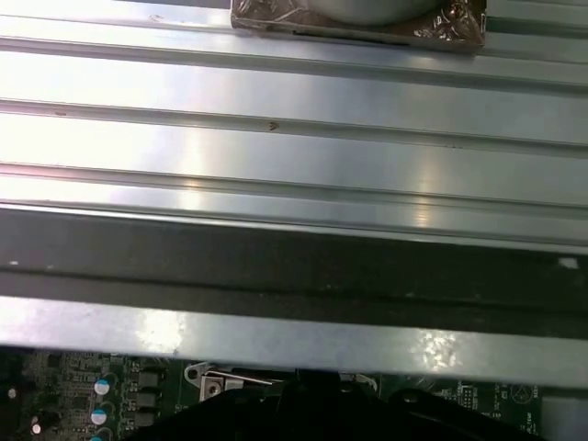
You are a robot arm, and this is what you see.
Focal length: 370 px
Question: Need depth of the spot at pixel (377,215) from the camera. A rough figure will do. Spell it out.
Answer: twenty-three centimetres

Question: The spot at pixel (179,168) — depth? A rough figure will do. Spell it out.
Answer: twenty-three centimetres

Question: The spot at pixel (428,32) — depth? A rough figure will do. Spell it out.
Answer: twenty-three centimetres

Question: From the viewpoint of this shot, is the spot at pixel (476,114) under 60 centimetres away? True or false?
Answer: true

